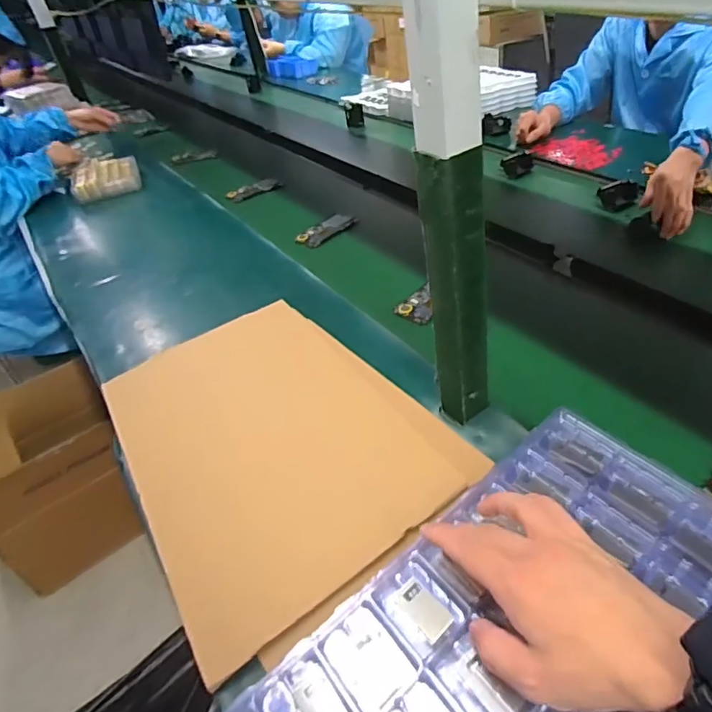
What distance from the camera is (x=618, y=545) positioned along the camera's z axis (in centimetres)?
39.5

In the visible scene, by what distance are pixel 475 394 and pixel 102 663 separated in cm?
116.6

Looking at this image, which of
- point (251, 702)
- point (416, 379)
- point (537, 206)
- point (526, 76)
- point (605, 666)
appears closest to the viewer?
point (605, 666)

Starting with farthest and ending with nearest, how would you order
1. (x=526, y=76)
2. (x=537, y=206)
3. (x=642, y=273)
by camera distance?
(x=526, y=76) → (x=537, y=206) → (x=642, y=273)

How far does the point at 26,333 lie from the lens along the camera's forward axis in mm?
1500

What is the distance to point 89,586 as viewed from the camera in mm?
1380

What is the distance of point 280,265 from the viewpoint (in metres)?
0.91

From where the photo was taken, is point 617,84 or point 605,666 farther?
point 617,84

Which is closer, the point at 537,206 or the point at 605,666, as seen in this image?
the point at 605,666

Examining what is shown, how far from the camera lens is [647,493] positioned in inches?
16.18

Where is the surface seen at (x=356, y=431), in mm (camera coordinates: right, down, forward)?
(9, 80, 612)

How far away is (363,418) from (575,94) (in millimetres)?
1254

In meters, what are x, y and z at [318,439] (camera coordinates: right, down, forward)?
(-0.033, 0.089, 0.617)

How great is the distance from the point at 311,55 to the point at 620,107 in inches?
57.09

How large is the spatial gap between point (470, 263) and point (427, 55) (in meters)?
0.18

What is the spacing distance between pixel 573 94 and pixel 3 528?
5.621ft

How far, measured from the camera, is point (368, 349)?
0.70 m

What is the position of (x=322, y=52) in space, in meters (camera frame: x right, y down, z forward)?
(-0.128, -1.359, 2.217)

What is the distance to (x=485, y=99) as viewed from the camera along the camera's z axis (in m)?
1.48

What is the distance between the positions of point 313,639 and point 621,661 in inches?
8.44

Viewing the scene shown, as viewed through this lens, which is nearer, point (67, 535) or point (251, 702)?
point (251, 702)

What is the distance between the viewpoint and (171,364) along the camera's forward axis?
0.73m

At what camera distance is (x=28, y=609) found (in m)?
1.37
